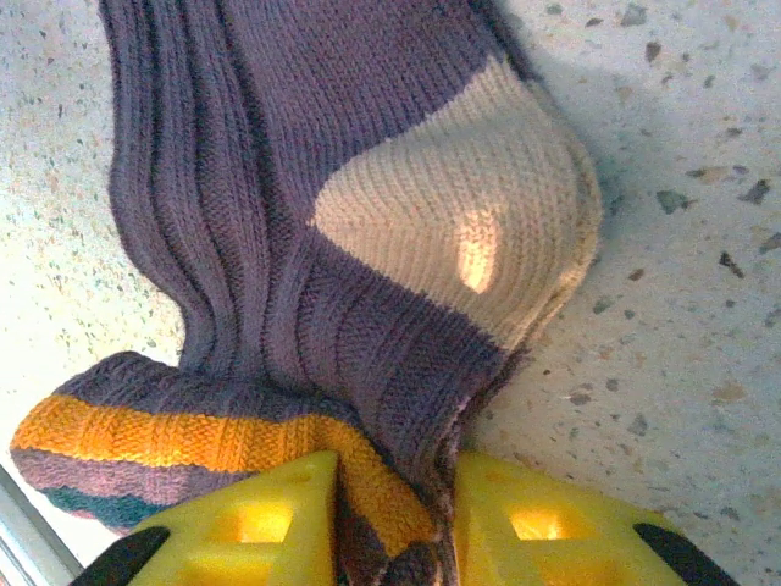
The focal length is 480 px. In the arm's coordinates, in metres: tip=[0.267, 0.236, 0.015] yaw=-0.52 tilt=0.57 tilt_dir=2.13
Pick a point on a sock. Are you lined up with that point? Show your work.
Sock: pixel (359, 204)
Where the gripper would land: (399, 475)
Offset right in the image: about -0.006 m
Offset up in the image: about 0.052 m
Image right, in the arm's axes = (cos(yaw), sin(yaw)) = (cos(-0.52), sin(-0.52)) = (0.868, -0.497)
Image up, in the arm's axes = (-sin(yaw), cos(yaw)) = (0.497, 0.868)
Move = offset right * image right + offset up * image up = -0.006 * (0.868, -0.497) + 0.052 * (0.497, 0.868) = (0.021, 0.048) m
Goal = tip + move = (0.267, 0.236) + (0.021, 0.048) = (0.288, 0.284) m
Distance to move = sqrt(0.021^2 + 0.048^2) = 0.052 m
Lined up (within 0.02 m)? 0.052 >= 0.02, so no
